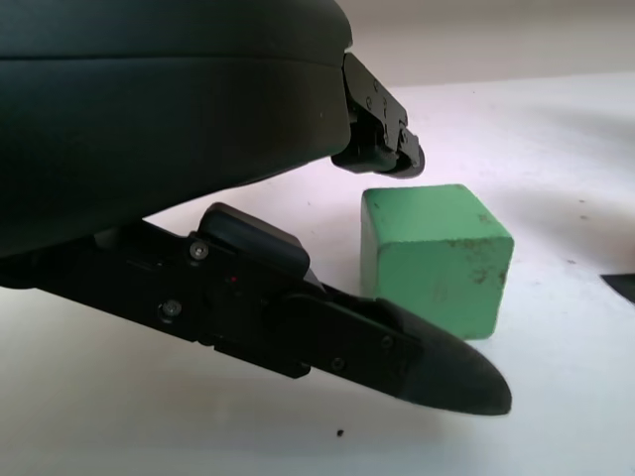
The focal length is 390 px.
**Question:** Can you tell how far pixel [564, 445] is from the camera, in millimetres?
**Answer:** 118

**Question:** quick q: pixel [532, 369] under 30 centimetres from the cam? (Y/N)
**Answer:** Y

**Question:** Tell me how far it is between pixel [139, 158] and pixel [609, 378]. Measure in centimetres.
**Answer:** 16.5

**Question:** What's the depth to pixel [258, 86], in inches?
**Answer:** 2.5

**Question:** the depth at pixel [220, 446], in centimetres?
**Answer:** 12.8

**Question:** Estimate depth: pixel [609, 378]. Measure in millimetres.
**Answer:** 136

